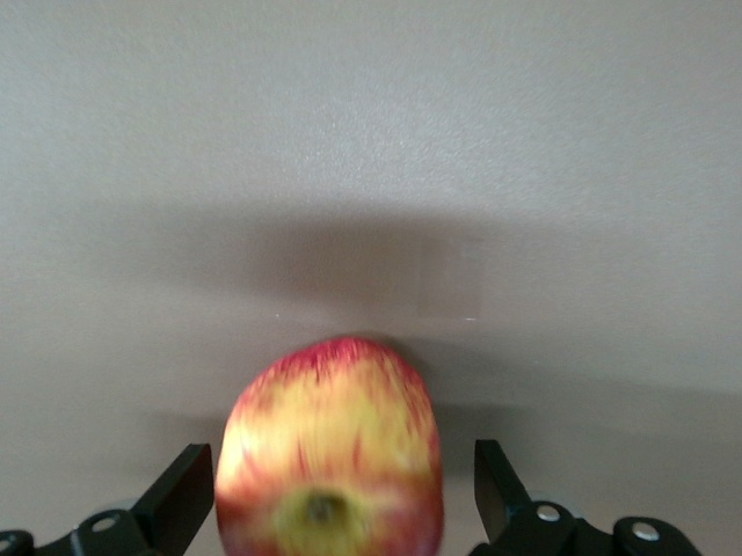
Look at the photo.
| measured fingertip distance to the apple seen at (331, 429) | 2.1in. |
